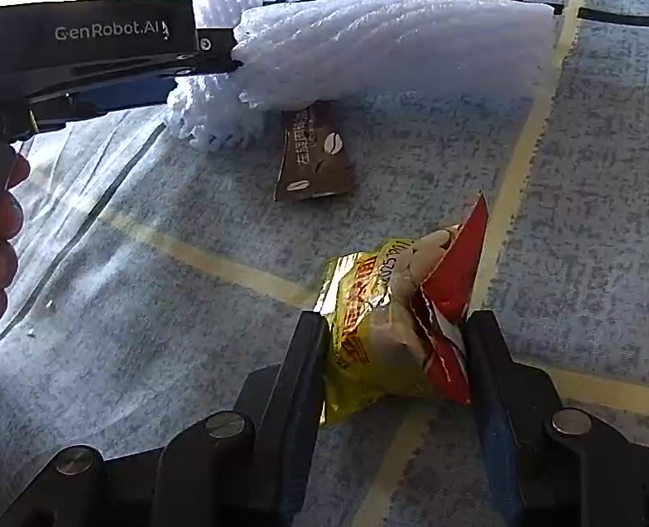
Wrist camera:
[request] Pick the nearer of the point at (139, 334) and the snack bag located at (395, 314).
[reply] Looks like the snack bag located at (395, 314).
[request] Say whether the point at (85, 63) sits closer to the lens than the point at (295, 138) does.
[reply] Yes.
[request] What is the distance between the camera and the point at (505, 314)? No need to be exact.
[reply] Looks like 12 cm.
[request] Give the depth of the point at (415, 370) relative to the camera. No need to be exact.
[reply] 10 cm or so.
